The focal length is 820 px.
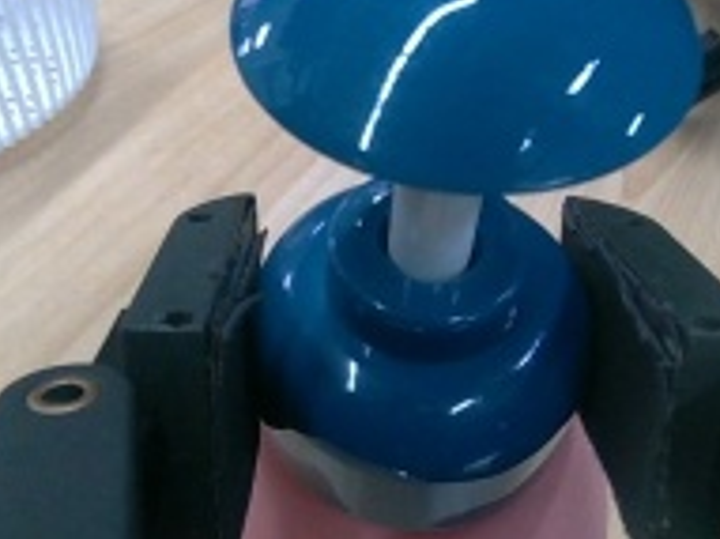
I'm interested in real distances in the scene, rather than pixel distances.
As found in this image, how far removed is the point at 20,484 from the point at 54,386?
13mm

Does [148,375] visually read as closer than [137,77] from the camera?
Yes

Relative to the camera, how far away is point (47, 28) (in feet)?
0.980

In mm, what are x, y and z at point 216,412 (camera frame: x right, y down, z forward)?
(-13, 13, 75)

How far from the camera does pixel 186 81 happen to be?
348 millimetres

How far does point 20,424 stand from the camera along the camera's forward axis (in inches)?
2.62

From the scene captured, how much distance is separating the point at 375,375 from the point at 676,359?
28 mm

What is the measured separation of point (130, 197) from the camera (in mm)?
309

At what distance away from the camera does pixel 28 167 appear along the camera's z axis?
1.040 feet

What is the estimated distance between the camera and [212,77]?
0.351 metres

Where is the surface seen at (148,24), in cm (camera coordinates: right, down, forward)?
(-9.6, -11.1, 37.1)

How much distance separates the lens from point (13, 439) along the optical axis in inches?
2.54

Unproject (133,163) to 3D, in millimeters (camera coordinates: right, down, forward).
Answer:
(-88, -41, 320)

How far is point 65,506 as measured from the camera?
0.058 m

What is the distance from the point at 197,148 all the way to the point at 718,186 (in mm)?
204

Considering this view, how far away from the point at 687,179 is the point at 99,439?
29.8 centimetres

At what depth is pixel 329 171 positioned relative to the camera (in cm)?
31.7
